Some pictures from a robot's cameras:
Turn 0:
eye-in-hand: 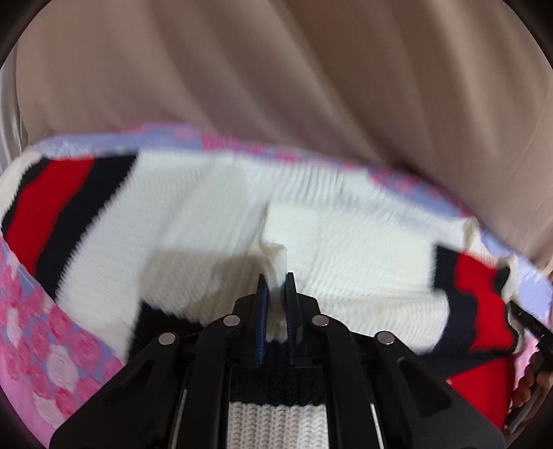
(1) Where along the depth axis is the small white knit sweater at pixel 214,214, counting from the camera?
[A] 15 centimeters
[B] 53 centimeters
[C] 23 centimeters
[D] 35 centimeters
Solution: A
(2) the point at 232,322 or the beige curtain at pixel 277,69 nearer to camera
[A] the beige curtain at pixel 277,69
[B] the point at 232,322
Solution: B
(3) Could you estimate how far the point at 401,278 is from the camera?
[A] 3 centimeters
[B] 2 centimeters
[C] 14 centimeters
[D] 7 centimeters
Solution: C
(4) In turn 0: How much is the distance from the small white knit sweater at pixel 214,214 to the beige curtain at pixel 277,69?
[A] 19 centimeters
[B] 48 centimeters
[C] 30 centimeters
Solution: A
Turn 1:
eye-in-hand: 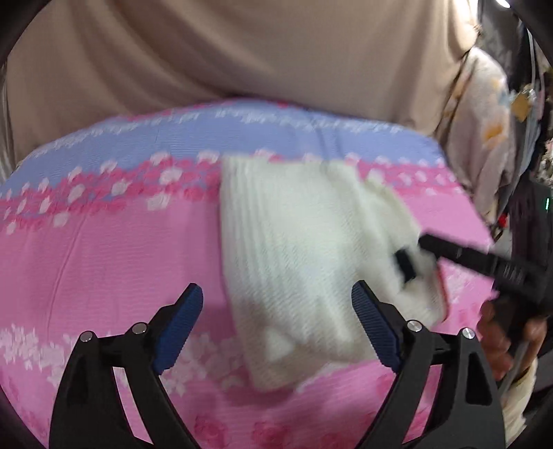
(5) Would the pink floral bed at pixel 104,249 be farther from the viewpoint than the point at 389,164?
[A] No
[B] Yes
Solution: A
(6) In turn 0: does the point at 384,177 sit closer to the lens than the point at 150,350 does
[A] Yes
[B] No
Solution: B
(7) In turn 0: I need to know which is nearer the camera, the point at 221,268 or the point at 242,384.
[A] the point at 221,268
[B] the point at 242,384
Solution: B
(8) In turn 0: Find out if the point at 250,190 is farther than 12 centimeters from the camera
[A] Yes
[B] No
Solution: A
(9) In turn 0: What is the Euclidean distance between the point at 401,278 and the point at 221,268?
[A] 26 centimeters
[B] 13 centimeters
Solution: B
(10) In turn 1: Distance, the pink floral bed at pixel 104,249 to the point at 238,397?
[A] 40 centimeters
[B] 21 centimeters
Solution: B
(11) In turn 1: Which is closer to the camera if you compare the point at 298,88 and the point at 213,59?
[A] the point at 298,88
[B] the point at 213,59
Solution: B
